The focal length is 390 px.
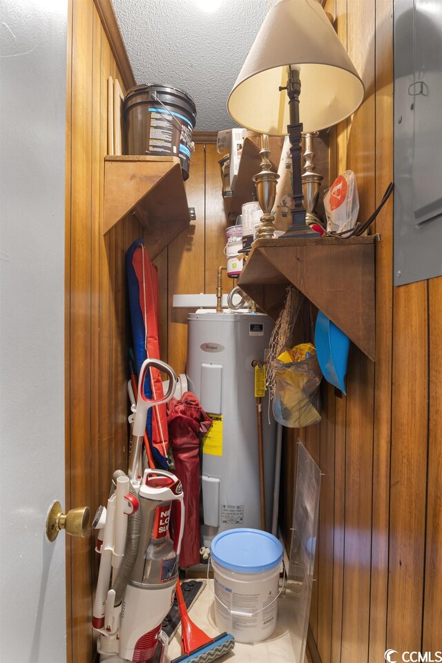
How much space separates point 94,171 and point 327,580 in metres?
1.54

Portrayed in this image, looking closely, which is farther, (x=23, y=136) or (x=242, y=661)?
(x=242, y=661)

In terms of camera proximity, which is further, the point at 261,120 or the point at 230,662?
the point at 230,662

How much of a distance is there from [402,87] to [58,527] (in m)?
0.96

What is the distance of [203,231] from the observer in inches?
91.5

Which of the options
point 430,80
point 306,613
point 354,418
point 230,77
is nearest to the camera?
point 430,80

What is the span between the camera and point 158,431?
5.74 feet

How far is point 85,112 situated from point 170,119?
18.0 inches

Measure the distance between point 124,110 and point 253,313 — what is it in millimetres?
1083

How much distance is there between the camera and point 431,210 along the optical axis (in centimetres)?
60

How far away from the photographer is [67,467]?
1072mm

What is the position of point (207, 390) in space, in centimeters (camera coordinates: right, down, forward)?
(-7, 30, 195)

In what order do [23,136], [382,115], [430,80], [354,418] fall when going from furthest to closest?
[354,418]
[382,115]
[430,80]
[23,136]

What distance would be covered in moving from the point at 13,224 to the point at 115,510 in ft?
3.41

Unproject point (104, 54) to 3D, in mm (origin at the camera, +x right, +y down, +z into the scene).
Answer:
(-428, -1021, 1426)

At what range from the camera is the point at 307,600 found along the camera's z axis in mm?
1273

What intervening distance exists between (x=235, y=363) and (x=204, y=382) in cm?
19

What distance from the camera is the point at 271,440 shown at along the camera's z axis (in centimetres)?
196

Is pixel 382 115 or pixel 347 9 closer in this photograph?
pixel 382 115

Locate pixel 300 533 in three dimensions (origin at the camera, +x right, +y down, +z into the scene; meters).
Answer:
(0.30, 0.76, 1.46)

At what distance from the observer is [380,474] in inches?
32.4

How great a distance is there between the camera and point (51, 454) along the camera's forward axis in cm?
61

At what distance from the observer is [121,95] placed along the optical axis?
5.49 feet
